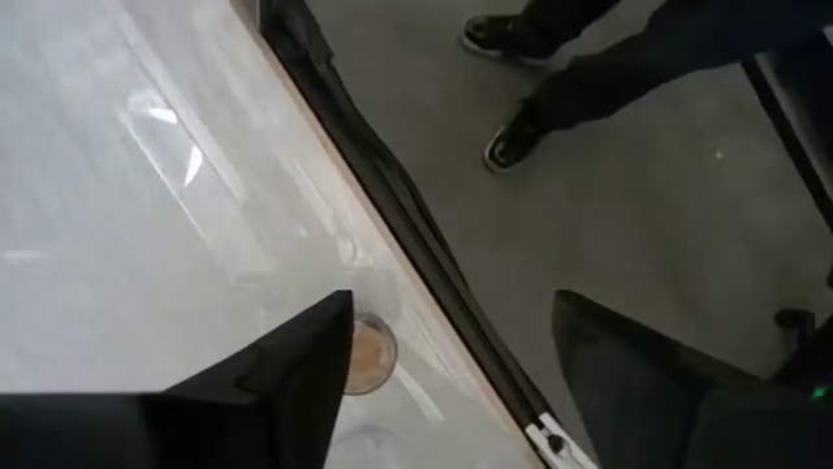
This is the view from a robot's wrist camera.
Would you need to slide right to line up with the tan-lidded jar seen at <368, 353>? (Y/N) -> N
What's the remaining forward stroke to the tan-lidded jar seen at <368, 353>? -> 3.0in
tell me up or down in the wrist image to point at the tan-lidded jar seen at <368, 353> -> down
